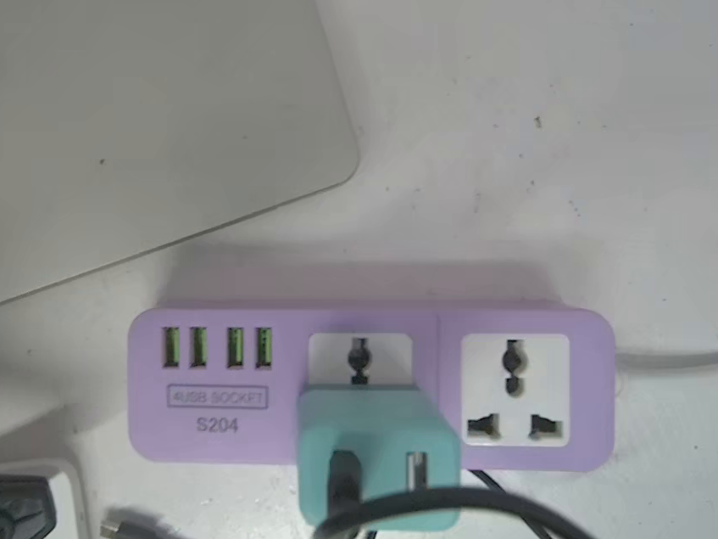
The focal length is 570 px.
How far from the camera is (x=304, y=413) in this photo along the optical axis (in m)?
0.154

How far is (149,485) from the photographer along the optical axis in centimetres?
20.5

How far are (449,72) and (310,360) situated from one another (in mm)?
113

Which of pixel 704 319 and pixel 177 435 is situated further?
pixel 704 319

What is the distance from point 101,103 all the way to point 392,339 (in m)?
0.125

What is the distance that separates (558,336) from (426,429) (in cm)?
7.1

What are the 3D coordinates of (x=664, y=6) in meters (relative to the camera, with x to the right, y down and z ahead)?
(0.105, -0.089, 0.236)

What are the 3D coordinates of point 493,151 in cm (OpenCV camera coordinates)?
(4.6, -4.0, 22.5)

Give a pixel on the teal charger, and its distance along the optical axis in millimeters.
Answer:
[376,459], 142 millimeters

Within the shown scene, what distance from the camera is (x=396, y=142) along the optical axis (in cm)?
22.1

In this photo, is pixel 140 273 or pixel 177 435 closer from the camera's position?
pixel 177 435

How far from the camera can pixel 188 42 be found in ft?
0.634

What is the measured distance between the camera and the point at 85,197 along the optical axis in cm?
18.9

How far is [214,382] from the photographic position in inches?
6.99

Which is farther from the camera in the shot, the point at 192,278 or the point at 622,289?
the point at 622,289

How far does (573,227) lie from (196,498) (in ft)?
0.544

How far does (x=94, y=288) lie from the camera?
0.653 feet

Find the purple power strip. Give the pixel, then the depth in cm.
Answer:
(217, 381), 17.8 cm

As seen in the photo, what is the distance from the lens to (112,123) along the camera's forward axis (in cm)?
18.8
